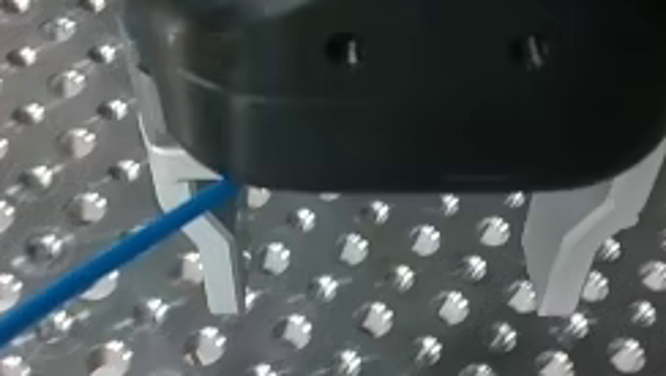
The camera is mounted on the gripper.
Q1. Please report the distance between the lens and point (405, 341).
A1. 19.0cm

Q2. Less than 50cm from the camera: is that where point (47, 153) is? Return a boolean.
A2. True

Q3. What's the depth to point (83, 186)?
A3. 19.9cm

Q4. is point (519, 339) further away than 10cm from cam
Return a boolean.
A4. True

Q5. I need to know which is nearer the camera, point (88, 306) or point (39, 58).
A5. Point (88, 306)

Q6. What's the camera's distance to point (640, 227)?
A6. 22.7cm

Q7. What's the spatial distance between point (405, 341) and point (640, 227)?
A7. 8.0cm

